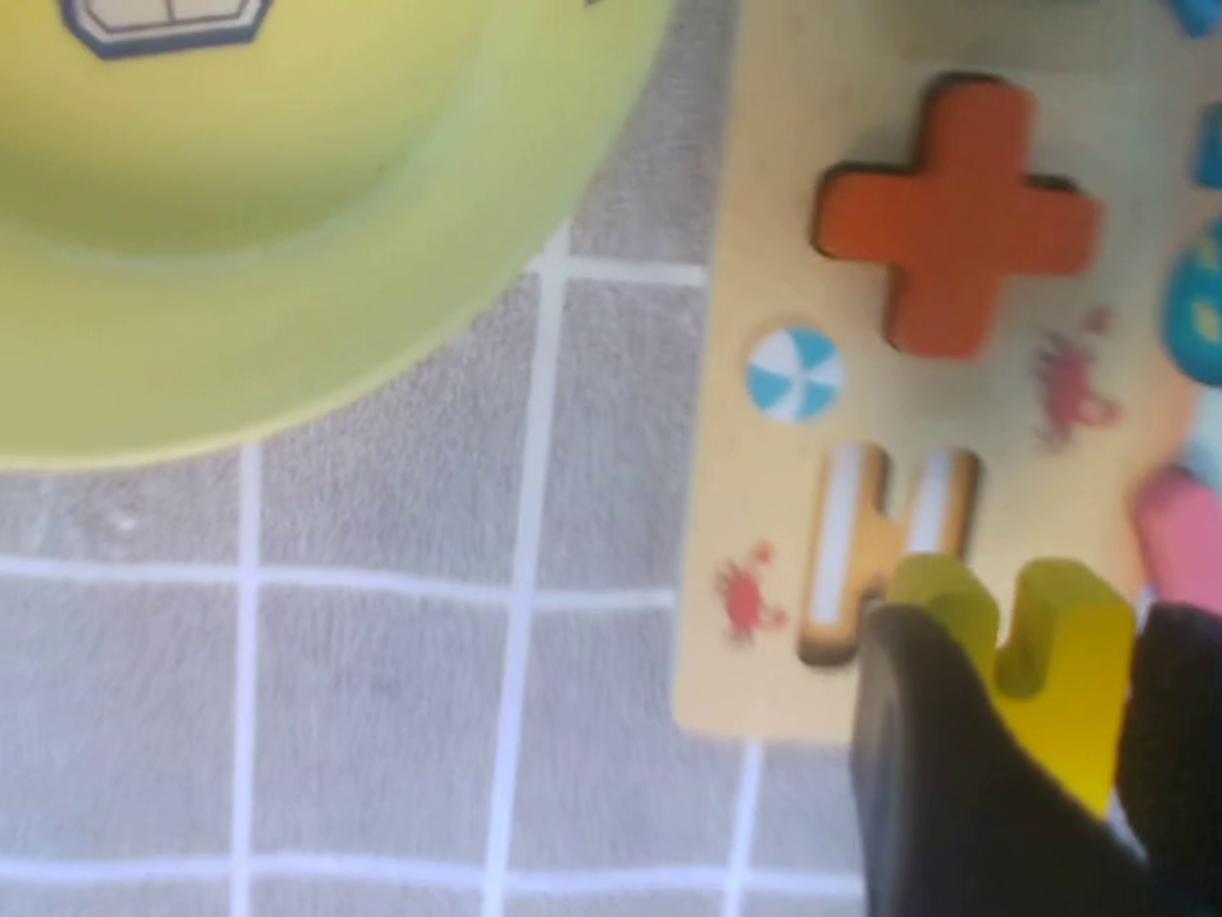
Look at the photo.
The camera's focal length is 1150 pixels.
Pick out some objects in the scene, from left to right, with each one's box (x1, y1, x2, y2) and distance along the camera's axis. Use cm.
- yellow plate: [0, 0, 670, 468], 14.6 cm
- wooden puzzle board: [674, 0, 1216, 741], 16.6 cm
- orange cross puzzle piece: [813, 78, 1104, 359], 14.9 cm
- pink puzzle piece: [1136, 468, 1222, 615], 16.8 cm
- blue puzzle piece: [1195, 105, 1222, 189], 15.5 cm

